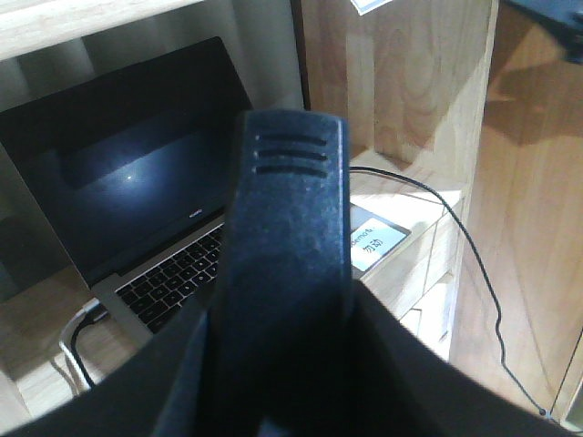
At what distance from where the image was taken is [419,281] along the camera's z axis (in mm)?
647

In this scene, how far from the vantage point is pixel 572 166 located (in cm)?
63.4

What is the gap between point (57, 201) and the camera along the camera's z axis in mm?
518

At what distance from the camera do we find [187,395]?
7.6 centimetres

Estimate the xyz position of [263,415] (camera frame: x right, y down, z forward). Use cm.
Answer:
(-0.3, 4.4, 9.1)

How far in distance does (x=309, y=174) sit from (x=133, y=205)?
496 mm

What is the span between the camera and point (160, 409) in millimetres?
63

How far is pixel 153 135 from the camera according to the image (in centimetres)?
58.4

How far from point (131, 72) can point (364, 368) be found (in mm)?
575

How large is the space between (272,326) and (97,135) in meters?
0.51

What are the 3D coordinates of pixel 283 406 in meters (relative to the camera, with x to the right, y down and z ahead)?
(0.001, 0.043, 0.092)

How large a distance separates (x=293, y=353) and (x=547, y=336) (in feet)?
2.90

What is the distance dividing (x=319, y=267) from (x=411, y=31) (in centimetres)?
56.2

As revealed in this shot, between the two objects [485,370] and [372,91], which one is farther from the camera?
[485,370]

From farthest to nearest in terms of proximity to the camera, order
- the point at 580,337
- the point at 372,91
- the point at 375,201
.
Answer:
the point at 580,337 > the point at 372,91 > the point at 375,201

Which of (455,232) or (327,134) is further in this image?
(455,232)

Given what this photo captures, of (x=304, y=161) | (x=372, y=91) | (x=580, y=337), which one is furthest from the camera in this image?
(x=580, y=337)

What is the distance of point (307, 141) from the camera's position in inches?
4.31

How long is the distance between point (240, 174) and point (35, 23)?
0.17 metres

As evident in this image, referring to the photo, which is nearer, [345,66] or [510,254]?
[345,66]

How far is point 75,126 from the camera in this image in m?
0.54

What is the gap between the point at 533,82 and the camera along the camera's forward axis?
2.039 ft

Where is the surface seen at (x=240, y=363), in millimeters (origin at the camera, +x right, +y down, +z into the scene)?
(-8, 34, 92)
